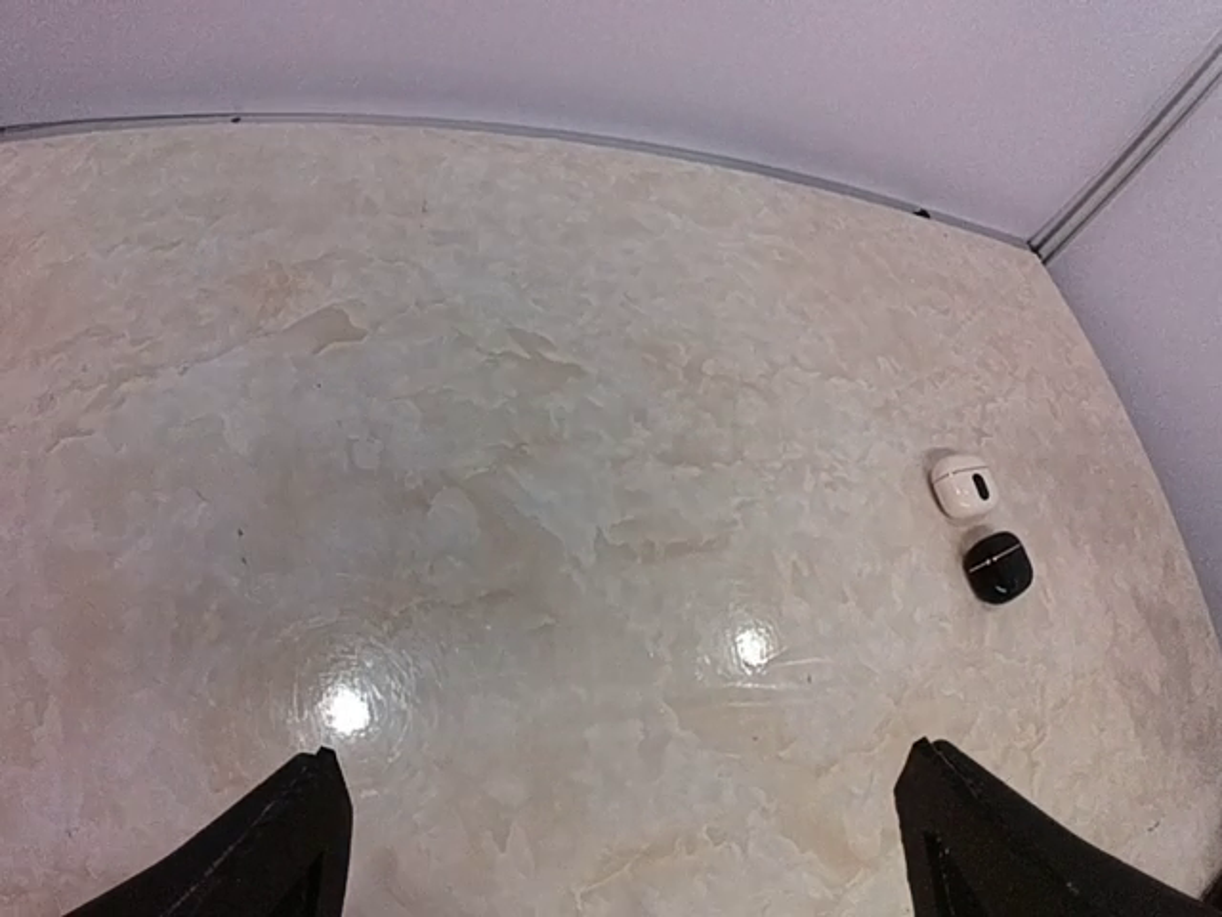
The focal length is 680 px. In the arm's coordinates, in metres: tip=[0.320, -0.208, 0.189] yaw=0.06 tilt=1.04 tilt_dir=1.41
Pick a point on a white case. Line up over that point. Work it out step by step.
White case: at (965, 484)
Spot straight below the gripper: (465, 811)
Error right in the image ~ 0.298 m
Error up in the image ~ 0.183 m
Image right, in the arm's axes = (cos(yaw), sin(yaw)) = (cos(0.06), sin(0.06)) = (0.998, 0.060)
Image up, in the arm's axes = (-sin(yaw), cos(yaw)) = (-0.060, 0.998)
Move = error right * image right + error up * image up = 0.298 * (0.998, 0.060) + 0.183 * (-0.060, 0.998) = (0.286, 0.201) m
Target = tip + move = (0.320, -0.208) + (0.286, 0.201) = (0.606, -0.007) m
Distance to move = sqrt(0.286**2 + 0.201**2) = 0.350 m
Lined up before the move (within 0.02 m)? 0.350 >= 0.02, so no
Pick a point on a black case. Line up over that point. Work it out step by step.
Black case: at (997, 568)
Spot straight below the gripper: (465, 811)
Error right in the image ~ 0.312 m
Error up in the image ~ 0.127 m
Image right, in the arm's axes = (cos(yaw), sin(yaw)) = (cos(0.06), sin(0.06)) = (0.998, 0.060)
Image up, in the arm's axes = (-sin(yaw), cos(yaw)) = (-0.060, 0.998)
Move = error right * image right + error up * image up = 0.312 * (0.998, 0.060) + 0.127 * (-0.060, 0.998) = (0.304, 0.145) m
Target = tip + move = (0.320, -0.208) + (0.304, 0.145) = (0.624, -0.063) m
Distance to move = sqrt(0.304**2 + 0.145**2) = 0.337 m
Lined up before the move (within 0.02 m)? 0.337 >= 0.02, so no
